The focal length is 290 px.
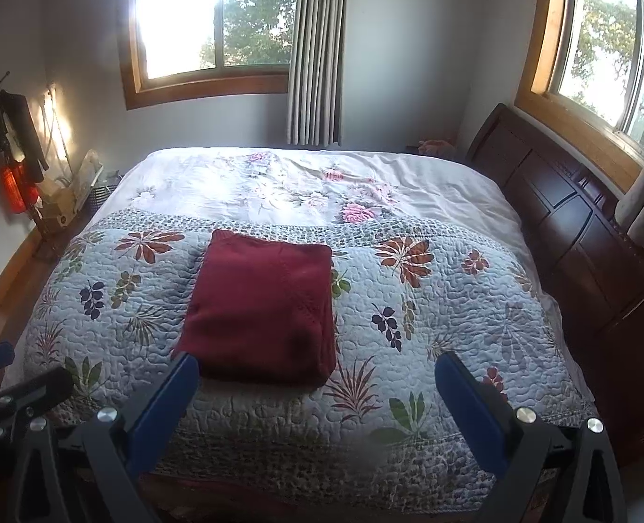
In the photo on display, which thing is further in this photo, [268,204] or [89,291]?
[268,204]

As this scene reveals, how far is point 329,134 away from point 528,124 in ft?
4.337

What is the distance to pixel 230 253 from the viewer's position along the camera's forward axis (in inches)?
23.24

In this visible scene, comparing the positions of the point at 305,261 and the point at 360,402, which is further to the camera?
the point at 305,261

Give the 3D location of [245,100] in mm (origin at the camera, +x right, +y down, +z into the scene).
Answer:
(-564, -1200, 1862)

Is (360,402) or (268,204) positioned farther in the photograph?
(268,204)

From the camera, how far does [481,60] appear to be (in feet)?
4.722

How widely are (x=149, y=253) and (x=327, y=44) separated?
1.658 meters

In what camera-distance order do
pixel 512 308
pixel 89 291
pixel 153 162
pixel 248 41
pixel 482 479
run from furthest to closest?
pixel 248 41, pixel 153 162, pixel 512 308, pixel 89 291, pixel 482 479

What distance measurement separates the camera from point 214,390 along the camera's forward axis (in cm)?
40.9

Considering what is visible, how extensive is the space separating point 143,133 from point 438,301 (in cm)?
253.8

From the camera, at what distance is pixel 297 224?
1041 millimetres

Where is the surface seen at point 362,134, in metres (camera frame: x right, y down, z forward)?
(0.296, -0.931, 1.969)

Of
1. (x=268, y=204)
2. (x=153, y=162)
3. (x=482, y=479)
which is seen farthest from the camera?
(x=153, y=162)

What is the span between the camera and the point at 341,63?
155.3 centimetres

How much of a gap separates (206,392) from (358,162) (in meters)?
1.237

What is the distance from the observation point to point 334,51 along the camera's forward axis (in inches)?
58.86

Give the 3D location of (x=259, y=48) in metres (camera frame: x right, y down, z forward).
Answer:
(-0.452, -1.579, 1.675)

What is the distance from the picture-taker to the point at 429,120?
187.2 centimetres

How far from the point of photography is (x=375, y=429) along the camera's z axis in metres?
0.430

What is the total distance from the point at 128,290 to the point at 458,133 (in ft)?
7.441

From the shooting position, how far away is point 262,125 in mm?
1981

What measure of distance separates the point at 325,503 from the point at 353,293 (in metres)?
0.433
